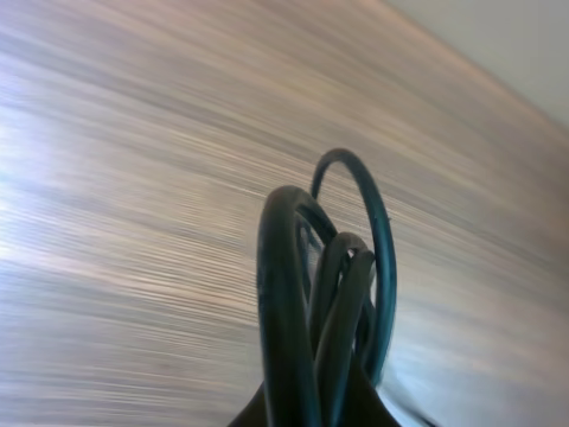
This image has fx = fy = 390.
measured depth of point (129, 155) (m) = 0.300
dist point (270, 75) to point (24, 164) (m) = 0.208
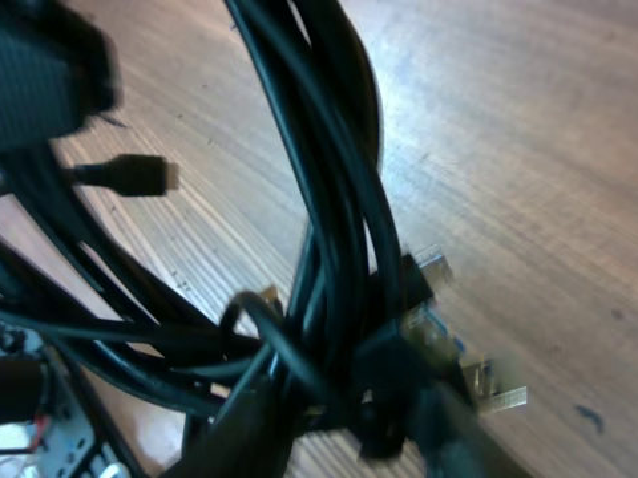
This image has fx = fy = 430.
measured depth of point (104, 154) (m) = 0.510
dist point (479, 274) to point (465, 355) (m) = 0.055
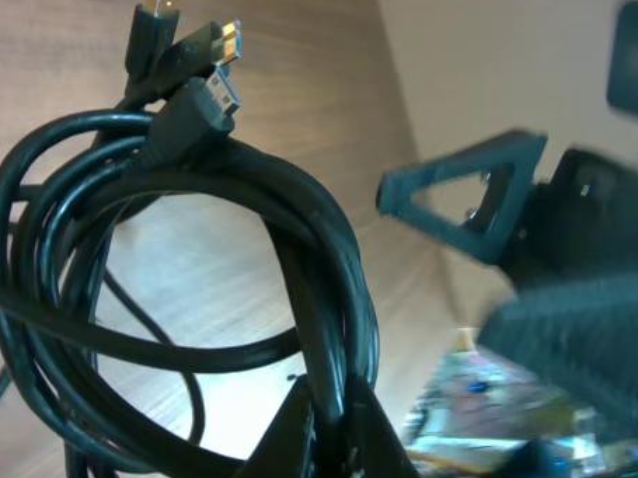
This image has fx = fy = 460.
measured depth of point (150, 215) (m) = 0.354
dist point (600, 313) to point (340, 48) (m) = 0.607
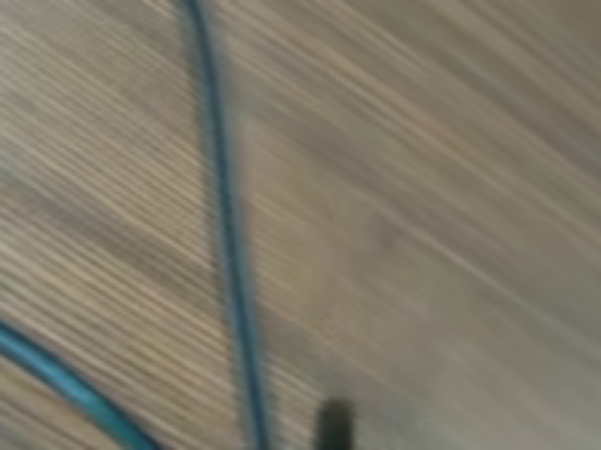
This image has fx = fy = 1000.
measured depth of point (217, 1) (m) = 0.269
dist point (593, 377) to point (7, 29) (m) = 0.195
